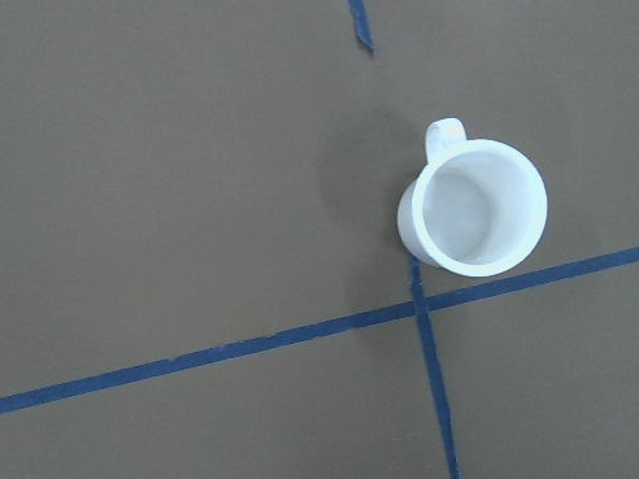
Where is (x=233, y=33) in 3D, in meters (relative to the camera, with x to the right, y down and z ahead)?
(-0.057, -0.137, 0.406)

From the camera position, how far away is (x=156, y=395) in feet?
1.273

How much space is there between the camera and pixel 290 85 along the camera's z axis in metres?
0.407

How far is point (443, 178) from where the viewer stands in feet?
1.324

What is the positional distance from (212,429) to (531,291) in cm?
23.3

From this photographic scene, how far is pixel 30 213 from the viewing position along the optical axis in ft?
1.278

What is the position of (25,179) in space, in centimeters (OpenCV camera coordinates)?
(-19.0, -3.8, 39.1)

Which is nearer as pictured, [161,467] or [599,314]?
[161,467]

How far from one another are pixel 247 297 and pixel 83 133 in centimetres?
15.1

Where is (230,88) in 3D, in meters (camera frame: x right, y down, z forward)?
(-0.059, -0.099, 0.404)

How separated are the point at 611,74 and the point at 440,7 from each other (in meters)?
0.127

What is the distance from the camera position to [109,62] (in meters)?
0.399

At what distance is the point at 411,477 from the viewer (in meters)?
0.397

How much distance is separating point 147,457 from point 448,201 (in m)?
0.260

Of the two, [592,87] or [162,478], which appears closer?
[162,478]

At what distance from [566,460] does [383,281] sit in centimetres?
17.5

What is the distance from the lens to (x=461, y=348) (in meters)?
0.404

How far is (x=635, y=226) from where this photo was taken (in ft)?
1.370

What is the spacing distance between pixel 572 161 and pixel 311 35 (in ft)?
0.648

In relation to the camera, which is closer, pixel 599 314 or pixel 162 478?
pixel 162 478

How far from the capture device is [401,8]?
416mm
